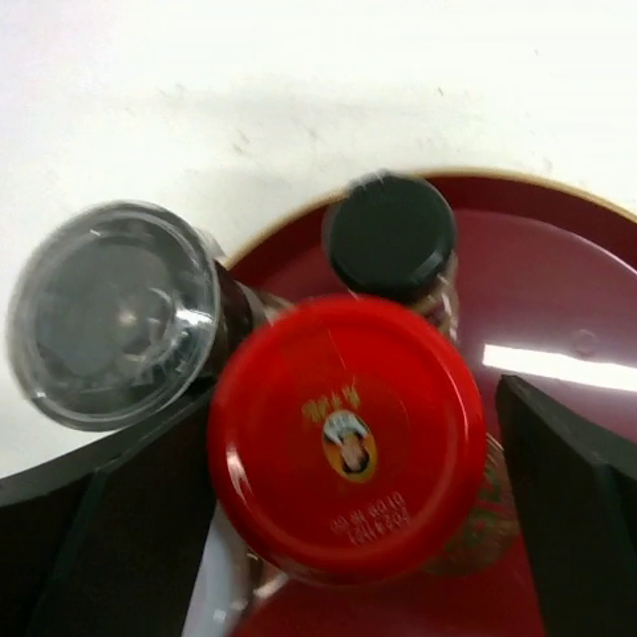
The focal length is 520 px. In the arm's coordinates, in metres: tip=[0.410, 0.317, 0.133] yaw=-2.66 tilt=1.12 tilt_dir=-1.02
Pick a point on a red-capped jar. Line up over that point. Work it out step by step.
Red-capped jar: at (345, 437)
Where the gripper would land: (364, 390)
Error right in the image ≈ 0.001 m
Error up in the image ≈ -0.013 m
Image right, in the arm's axes = (cos(yaw), sin(yaw)) = (cos(-2.66), sin(-2.66)) = (-0.886, -0.463)
Image up, in the arm's axes = (-sin(yaw), cos(yaw)) = (0.463, -0.886)
Move = error right · image right + error up · image up = 0.001 · (-0.886, -0.463) + (-0.013) · (0.463, -0.886) = (-0.007, 0.011) m
Target = tip + move = (0.410, 0.317) + (-0.007, 0.011) = (0.403, 0.328) m
Length of the move = √((-0.007)² + 0.011²) = 0.013 m
Lined up to begin with (within 0.02 m)? 0.013 < 0.02, so yes
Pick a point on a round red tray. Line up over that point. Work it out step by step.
Round red tray: at (592, 307)
Where the gripper would land: (364, 390)
Error right in the image ≈ 0.090 m
Error up in the image ≈ 0.049 m
Image right, in the arm's axes = (cos(yaw), sin(yaw)) = (cos(-2.66), sin(-2.66)) = (-0.886, -0.463)
Image up, in the arm's axes = (-sin(yaw), cos(yaw)) = (0.463, -0.886)
Move = error right · image right + error up · image up = 0.090 · (-0.886, -0.463) + 0.049 · (0.463, -0.886) = (-0.057, -0.085) m
Target = tip + move = (0.410, 0.317) + (-0.057, -0.085) = (0.353, 0.232) m
Length of the move = √((-0.057)² + (-0.085)²) = 0.102 m
Lined up to begin with (within 0.02 m)? 0.102 ≥ 0.02, so no
